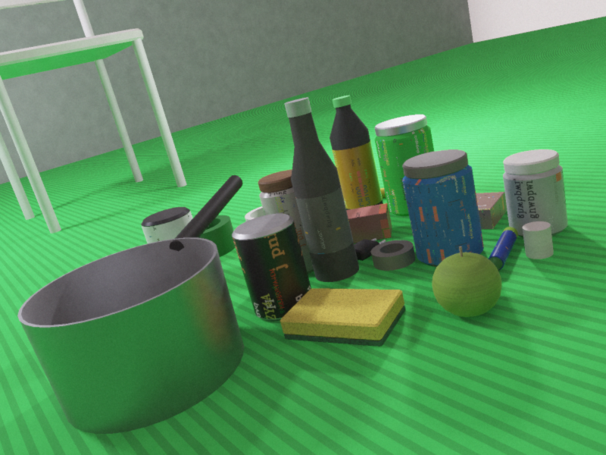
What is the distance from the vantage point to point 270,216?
25.39 inches

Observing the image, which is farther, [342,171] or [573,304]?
[342,171]

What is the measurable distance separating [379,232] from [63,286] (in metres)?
0.432

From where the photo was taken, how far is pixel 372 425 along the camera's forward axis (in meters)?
0.419

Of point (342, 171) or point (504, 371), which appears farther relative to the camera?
point (342, 171)

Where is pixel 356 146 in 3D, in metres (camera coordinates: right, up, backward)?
(0.088, 0.133, -0.885)

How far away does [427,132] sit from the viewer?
0.832 m

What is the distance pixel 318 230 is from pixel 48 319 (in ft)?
1.054

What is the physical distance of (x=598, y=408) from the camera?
379 mm

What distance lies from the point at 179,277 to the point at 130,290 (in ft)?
0.203

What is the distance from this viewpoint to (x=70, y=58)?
5.075 ft

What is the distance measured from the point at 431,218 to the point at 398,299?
0.124 m

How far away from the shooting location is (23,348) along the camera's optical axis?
731 millimetres

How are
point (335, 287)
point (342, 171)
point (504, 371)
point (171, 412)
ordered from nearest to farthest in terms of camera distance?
point (504, 371), point (171, 412), point (335, 287), point (342, 171)

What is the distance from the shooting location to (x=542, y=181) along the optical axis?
0.638m

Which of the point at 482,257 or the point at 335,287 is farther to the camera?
the point at 335,287

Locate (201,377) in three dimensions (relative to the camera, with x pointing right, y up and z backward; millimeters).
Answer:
(-96, -141, -504)

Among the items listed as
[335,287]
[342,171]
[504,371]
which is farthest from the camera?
[342,171]

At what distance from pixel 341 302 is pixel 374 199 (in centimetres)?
37.2

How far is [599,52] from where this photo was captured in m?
2.268

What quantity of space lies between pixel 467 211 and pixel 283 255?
0.222 metres

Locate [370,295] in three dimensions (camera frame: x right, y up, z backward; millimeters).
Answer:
(72, -73, -576)

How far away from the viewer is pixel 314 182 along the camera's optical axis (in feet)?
2.141
